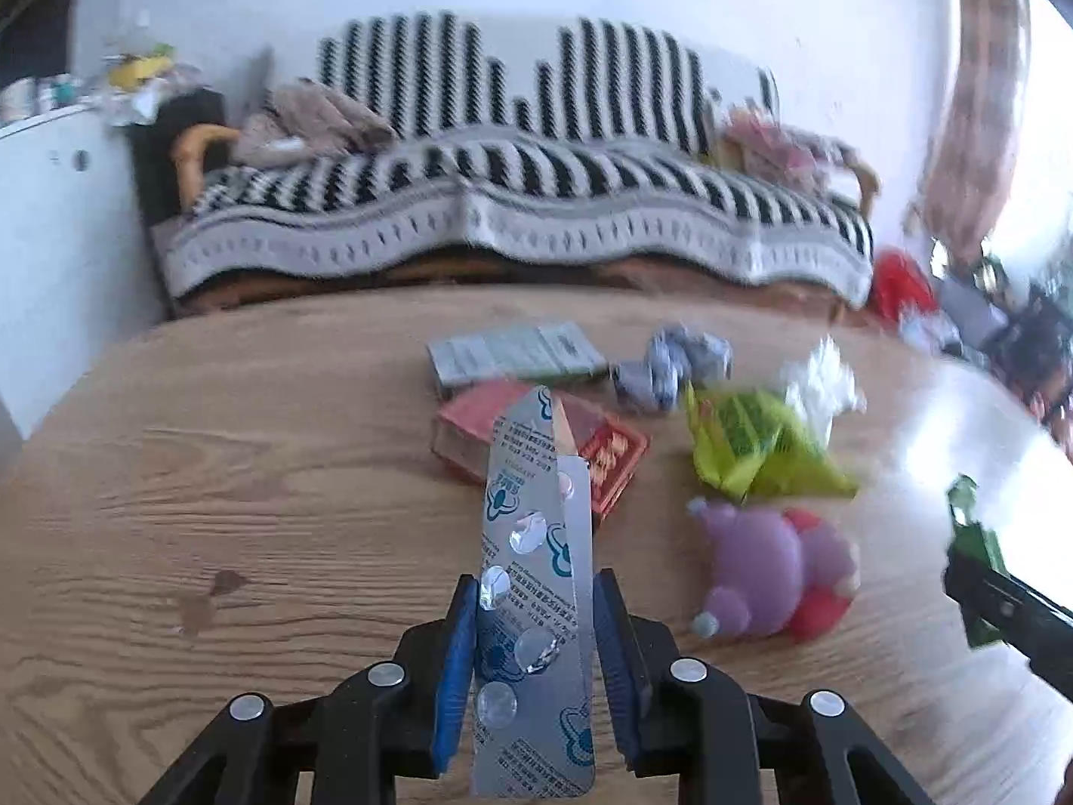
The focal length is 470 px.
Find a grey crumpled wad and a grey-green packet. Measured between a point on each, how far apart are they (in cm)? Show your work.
Grey crumpled wad: at (669, 362), depth ≈ 26.1 cm
Grey-green packet: at (514, 351), depth ≈ 28.5 cm
Gap in the image plane ≈ 9.2 cm
Depth gap = 28.5 - 26.1 = 2.4 cm
Straight-line distance = √(gap in the image plane² + depth gap²) = √(9.2² + 2.4²) = 9.5 cm
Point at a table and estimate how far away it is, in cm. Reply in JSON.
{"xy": [227, 510], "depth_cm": 20.0}
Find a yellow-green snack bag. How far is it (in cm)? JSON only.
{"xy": [756, 442], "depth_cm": 19.6}
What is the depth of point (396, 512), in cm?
20.9
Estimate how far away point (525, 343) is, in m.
0.292
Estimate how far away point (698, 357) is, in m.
0.275
